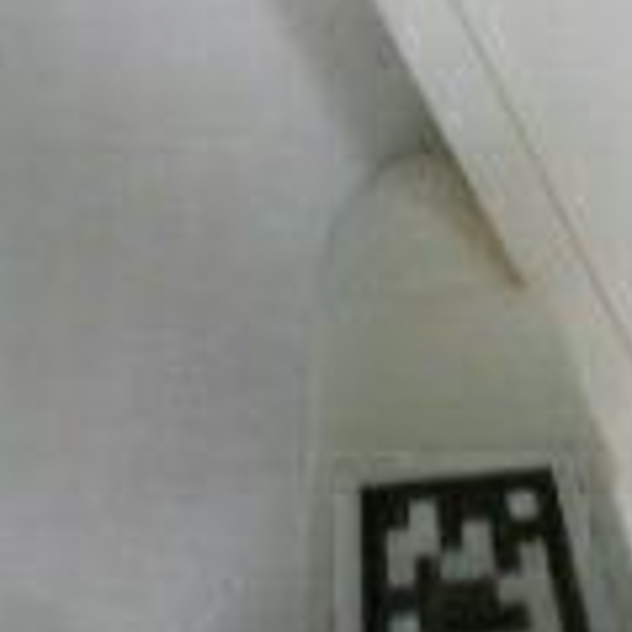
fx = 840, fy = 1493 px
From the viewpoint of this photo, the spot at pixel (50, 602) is 15cm away.
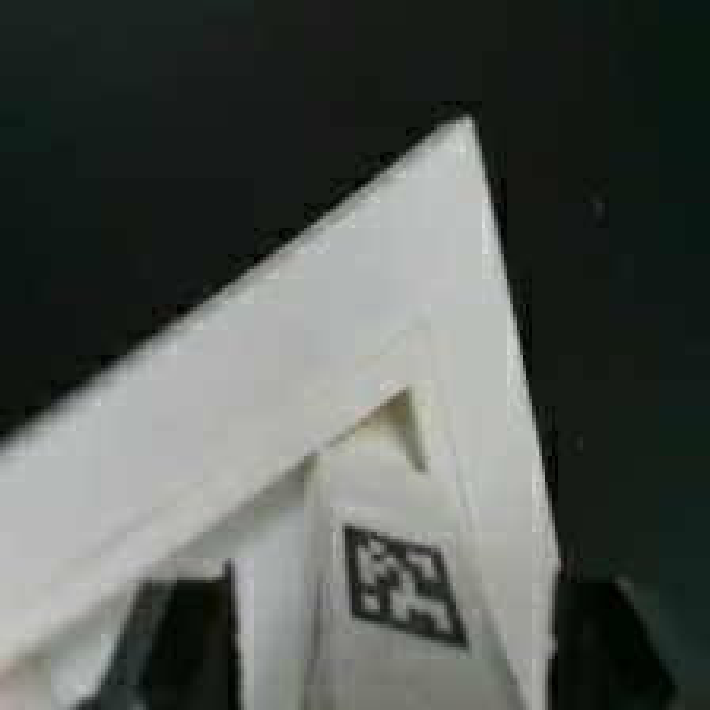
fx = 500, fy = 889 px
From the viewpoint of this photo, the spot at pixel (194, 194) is 14cm away.
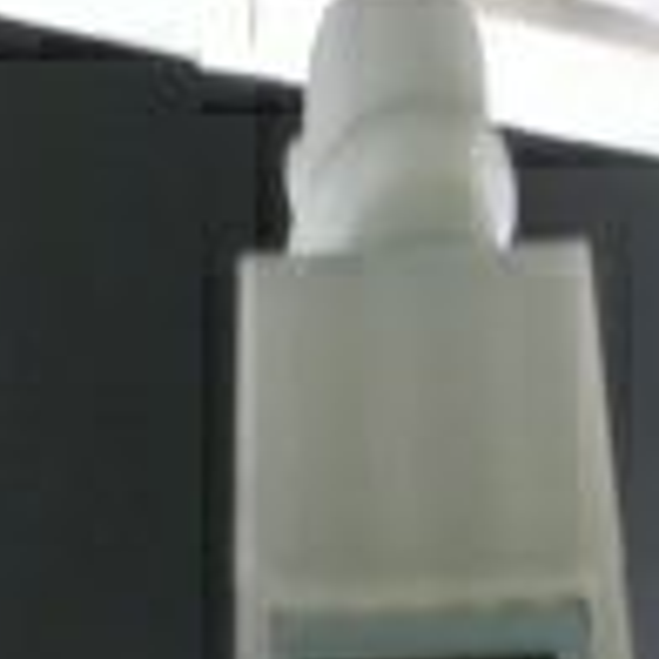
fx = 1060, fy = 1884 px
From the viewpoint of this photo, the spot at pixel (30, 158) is 36cm away.
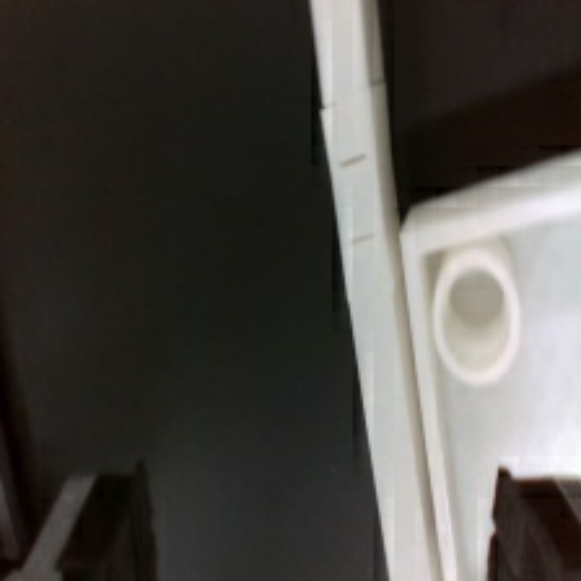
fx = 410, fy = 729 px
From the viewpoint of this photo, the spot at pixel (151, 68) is 25cm away.
